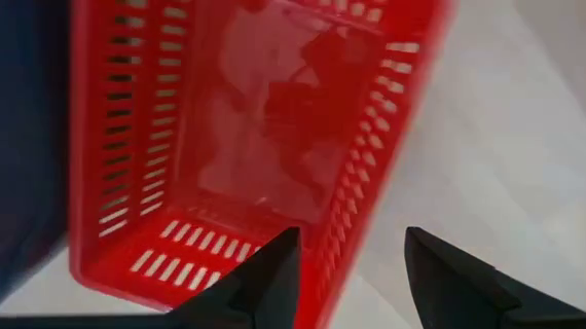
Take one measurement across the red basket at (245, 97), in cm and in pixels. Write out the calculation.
Actual size ≈ 12.6 cm
Edges: (71, 171), (384, 175)
Apparent size = sqrt((384 - 71)^2 + (175 - 171)^2) = 313 px
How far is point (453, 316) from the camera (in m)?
0.082
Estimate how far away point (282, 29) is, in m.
0.156
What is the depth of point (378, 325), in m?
0.226
